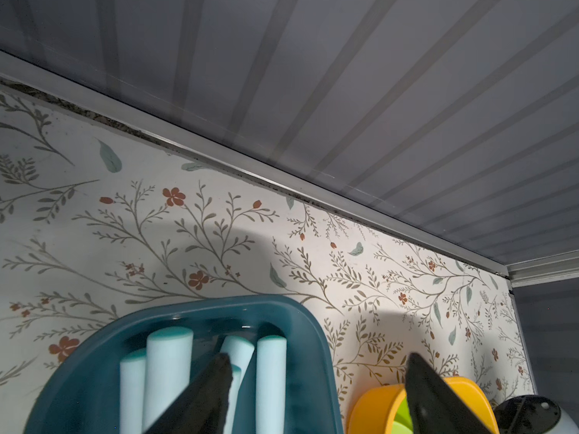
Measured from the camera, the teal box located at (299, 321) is 206 mm away.
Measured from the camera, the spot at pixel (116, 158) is 241 mm away.
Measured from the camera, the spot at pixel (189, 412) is 70 mm away.
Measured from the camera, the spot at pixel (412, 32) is 183 mm away.
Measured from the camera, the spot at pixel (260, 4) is 187 mm away.
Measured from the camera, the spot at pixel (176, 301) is 224 mm away.
